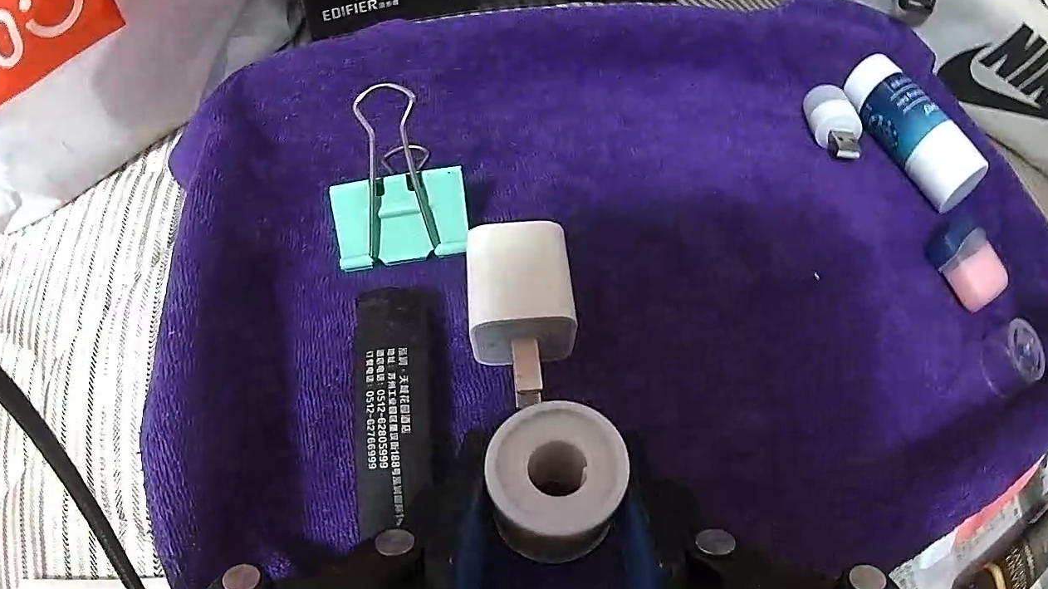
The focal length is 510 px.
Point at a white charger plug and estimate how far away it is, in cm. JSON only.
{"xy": [522, 296], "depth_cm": 11.9}
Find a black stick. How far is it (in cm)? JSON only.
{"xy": [392, 405], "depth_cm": 12.0}
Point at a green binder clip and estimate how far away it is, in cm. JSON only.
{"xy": [396, 223], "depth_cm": 14.5}
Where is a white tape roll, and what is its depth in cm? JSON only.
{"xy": [555, 475], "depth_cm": 10.7}
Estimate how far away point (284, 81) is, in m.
0.16
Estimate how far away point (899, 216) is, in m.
0.18
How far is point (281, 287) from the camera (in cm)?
14.3
